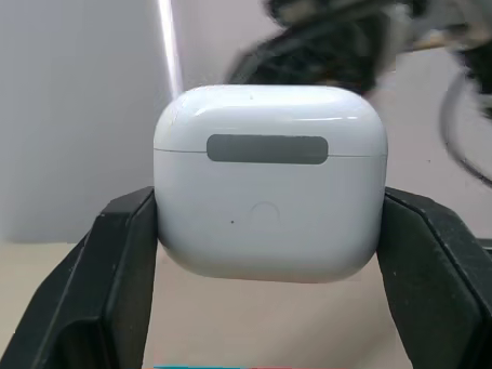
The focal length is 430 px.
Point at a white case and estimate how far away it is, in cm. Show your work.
Location: (270, 182)
Opposite edges: (154, 178), (384, 187)
Size in pixels = sqrt((384 - 154)^2 + (187 - 178)^2) = 230 px
Physical size ≈ 4.9 cm
Depth = focal length * physical size / size in pixels = 430 * 4.9 / 230 = 9.2 cm
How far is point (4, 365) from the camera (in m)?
0.057
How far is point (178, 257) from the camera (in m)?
0.096
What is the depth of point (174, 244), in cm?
9.5
